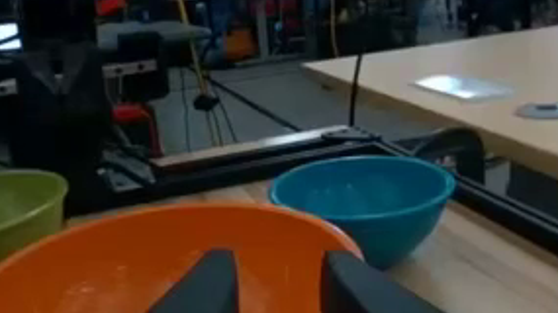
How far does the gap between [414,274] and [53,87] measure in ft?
1.099

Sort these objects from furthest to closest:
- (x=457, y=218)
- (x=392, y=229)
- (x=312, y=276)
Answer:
(x=457, y=218), (x=392, y=229), (x=312, y=276)

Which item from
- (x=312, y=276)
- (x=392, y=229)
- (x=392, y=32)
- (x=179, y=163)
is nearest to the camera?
(x=312, y=276)

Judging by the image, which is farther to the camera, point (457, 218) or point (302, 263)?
point (457, 218)

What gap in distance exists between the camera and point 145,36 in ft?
1.874

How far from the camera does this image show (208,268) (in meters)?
0.097

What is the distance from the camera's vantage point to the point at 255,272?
0.424 metres

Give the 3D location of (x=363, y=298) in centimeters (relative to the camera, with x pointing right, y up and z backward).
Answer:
(1.1, -1.9, -8.8)

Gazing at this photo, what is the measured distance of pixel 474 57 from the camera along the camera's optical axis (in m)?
1.235

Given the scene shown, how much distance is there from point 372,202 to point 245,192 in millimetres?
188

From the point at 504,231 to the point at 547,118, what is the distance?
0.260 metres

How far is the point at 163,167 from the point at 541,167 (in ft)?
1.430

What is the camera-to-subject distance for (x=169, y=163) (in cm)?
84.7

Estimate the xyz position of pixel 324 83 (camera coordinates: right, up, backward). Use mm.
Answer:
(82, 141, -1240)

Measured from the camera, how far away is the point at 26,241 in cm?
48.9

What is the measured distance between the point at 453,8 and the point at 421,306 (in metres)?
4.987

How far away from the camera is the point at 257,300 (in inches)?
16.42

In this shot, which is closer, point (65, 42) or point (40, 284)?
point (40, 284)

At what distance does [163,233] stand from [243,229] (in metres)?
0.059

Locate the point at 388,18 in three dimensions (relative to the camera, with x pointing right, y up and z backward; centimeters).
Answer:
(79.2, 101.9, -481.0)

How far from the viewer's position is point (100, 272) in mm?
427

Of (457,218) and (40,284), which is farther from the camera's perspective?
(457,218)

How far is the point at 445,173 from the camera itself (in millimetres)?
549
